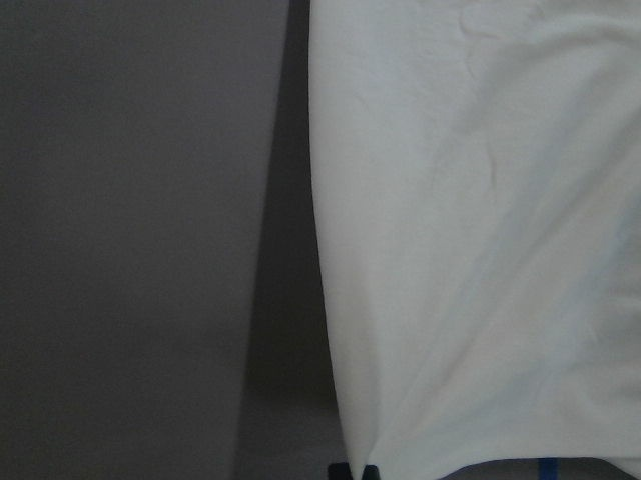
The surface at column 312, row 350 appears at a camera distance of 21.2cm.
From where the picture was taken, the surface at column 88, row 158 is about 20.2cm away.
Out of the surface at column 382, row 293 and the surface at column 505, row 93, closest to the camera is the surface at column 382, row 293.
